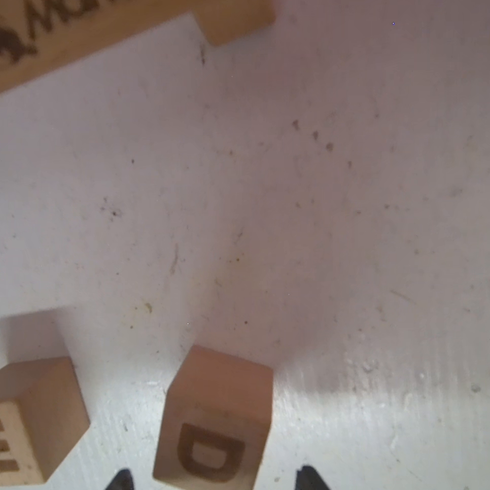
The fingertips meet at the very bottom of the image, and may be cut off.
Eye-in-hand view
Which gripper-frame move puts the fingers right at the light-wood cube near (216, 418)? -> 2 millimeters left / 18 millimeters up / 6 millimeters forward
